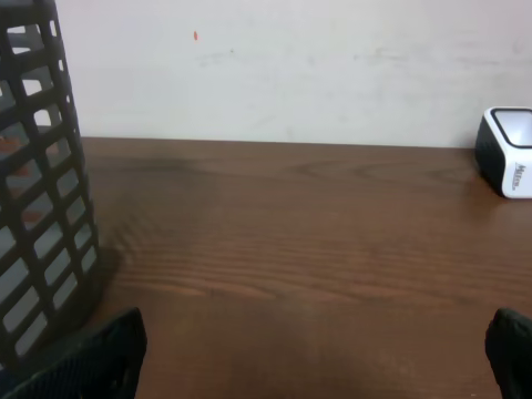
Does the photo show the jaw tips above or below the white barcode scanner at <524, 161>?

below

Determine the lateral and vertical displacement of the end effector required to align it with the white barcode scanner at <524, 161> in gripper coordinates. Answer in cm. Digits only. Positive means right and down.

(+26.6, +8.3)

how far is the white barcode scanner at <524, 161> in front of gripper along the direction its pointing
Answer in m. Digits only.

0.353

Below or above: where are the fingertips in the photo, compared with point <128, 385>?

above

